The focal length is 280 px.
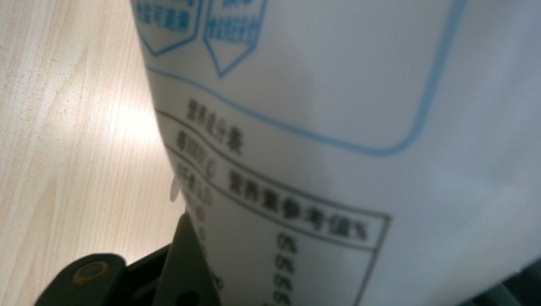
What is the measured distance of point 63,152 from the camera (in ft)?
0.586

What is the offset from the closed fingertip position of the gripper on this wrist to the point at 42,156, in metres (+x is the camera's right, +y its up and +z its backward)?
(-0.142, 0.005, -0.049)

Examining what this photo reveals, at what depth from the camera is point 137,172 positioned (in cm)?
29.7

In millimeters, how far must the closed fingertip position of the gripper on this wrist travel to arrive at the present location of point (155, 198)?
307

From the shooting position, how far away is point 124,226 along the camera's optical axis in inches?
11.37

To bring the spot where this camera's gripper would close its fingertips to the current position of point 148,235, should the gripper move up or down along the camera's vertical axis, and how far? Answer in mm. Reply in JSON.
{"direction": "down", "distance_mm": 103}

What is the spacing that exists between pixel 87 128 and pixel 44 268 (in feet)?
0.316

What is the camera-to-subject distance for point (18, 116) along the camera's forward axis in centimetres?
14.2

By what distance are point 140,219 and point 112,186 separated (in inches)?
3.73

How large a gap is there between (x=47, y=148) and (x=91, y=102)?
0.047m

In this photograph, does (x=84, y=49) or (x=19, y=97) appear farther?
(x=84, y=49)

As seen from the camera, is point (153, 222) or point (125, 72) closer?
point (125, 72)

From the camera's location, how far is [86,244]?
0.223 meters

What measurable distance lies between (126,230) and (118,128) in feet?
0.391

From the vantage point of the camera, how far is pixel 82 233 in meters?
0.215

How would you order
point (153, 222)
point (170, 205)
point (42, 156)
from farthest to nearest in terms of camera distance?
1. point (170, 205)
2. point (153, 222)
3. point (42, 156)

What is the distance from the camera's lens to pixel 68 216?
0.194 metres

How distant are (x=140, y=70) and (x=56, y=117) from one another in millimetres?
114

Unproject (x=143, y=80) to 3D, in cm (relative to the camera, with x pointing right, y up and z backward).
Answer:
(-12.6, 7.2, -27.5)

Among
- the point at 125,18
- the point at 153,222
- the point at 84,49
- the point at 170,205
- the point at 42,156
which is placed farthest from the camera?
the point at 170,205

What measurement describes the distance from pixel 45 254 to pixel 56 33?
13.7 cm

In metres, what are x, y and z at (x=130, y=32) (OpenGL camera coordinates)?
(-0.119, 0.103, -0.235)

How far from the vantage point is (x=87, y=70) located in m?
0.188

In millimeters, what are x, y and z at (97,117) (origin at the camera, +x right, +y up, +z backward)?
(-131, 27, -209)

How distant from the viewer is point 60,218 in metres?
0.187

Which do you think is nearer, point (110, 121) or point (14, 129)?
point (14, 129)
